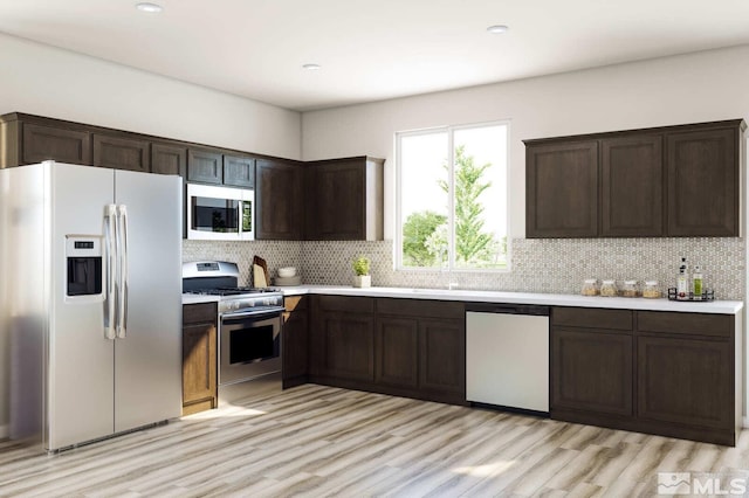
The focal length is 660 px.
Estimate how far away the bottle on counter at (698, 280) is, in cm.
472.7
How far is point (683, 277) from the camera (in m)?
4.723
